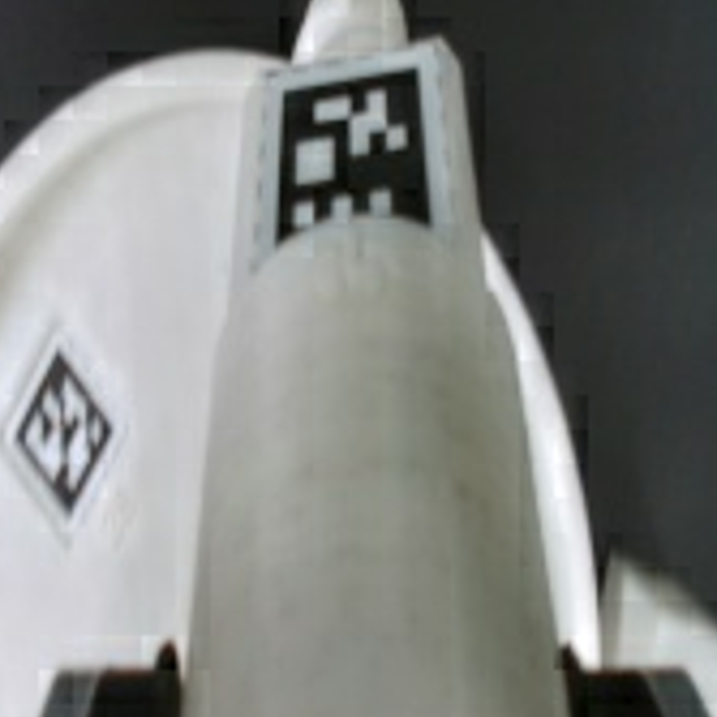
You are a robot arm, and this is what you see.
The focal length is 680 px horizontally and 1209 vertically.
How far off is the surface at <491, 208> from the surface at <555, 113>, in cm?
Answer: 2.4 cm
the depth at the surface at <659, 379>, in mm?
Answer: 206 mm
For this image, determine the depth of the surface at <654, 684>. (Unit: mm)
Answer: 83 mm
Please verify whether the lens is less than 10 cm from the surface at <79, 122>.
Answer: no
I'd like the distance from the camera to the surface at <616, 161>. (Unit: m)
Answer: 0.200 m
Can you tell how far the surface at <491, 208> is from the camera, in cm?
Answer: 19.8 cm
